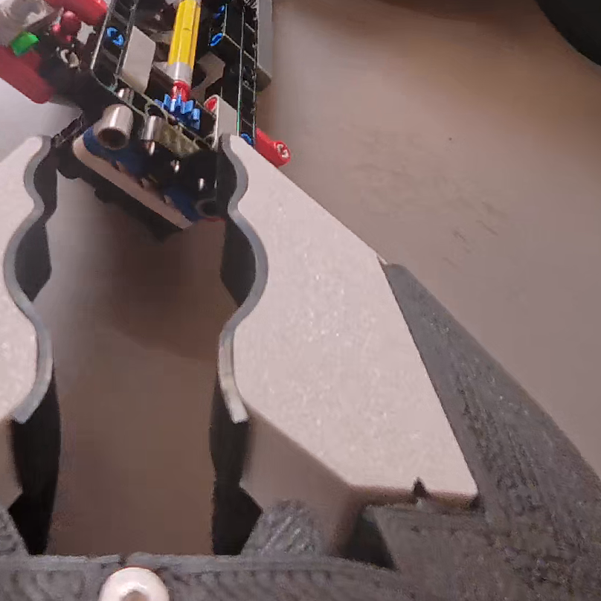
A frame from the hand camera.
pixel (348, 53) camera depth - 283 mm
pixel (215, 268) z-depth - 204 mm
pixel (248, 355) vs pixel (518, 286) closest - pixel (248, 355)
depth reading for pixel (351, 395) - 80 mm
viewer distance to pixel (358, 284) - 97 mm
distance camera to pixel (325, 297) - 93 mm
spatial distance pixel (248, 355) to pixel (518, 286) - 206 mm
